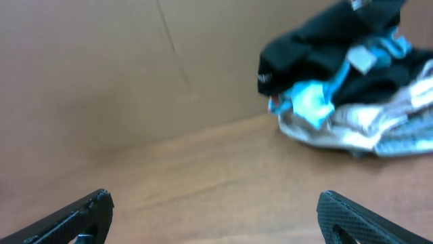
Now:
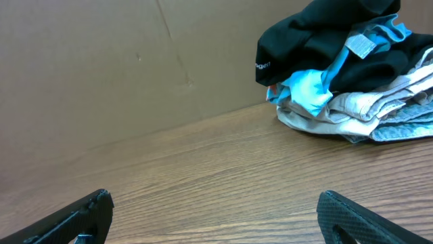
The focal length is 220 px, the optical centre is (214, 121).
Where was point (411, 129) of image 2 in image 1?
[414, 142]
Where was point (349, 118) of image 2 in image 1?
[351, 131]
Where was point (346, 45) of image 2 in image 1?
[346, 58]
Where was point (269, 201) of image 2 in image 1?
[272, 214]
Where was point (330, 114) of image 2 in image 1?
[332, 126]
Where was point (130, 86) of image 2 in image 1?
[133, 96]
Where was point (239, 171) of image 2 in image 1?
[241, 183]
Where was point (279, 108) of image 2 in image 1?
[280, 119]
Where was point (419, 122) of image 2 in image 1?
[421, 135]
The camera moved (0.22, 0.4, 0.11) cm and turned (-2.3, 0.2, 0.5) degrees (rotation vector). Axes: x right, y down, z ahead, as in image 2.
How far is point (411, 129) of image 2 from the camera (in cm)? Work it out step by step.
Match in image 1: (414, 142)
Lens distortion: small
With the camera's turn undone = (414, 142) rotated by (2.3, -0.2, -0.5) degrees = (412, 131)
Disparity in y = 131 − 129 = 2 px, too small to triangulate
Depth by eye ≈ 32.2 cm
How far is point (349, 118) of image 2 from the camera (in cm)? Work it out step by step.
Match in image 1: (351, 131)
Lens distortion: small
With the camera's turn undone = (351, 131) rotated by (2.3, -0.2, -0.5) degrees = (350, 121)
Disparity in y = 121 − 118 = 3 px, too small to triangulate
Depth by eye ≈ 34.0 cm
